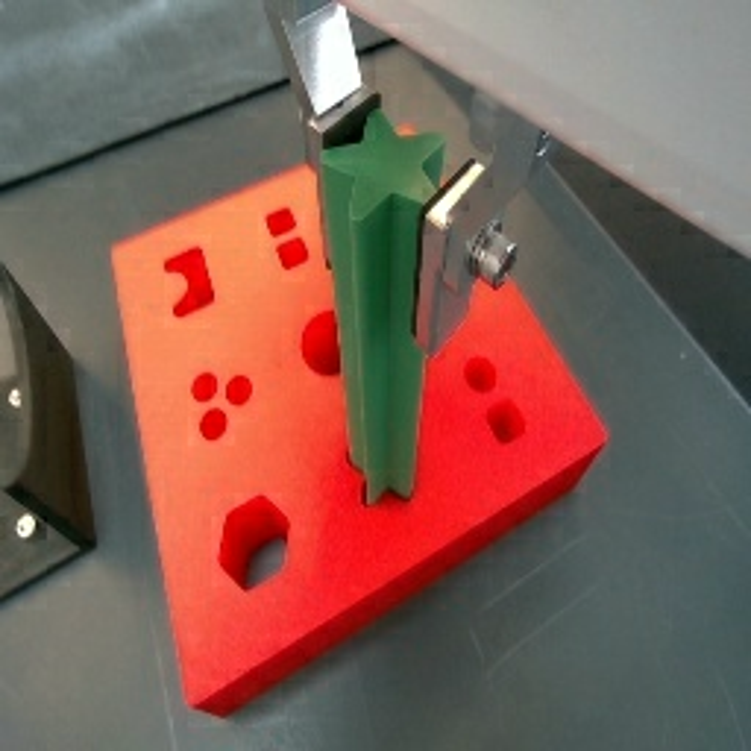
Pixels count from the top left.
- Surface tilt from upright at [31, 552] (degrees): 90
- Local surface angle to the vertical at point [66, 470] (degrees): 0
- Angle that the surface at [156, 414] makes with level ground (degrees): 1
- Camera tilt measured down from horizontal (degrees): 57
